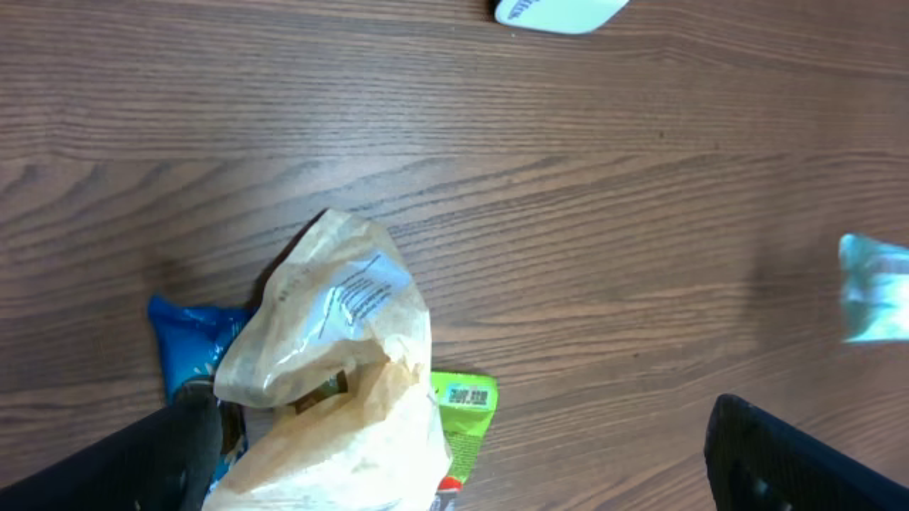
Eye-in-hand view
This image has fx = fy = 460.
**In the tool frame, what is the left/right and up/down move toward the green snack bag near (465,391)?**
Right: 0.7 cm; down: 15.8 cm

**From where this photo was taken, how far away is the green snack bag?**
32.9 cm

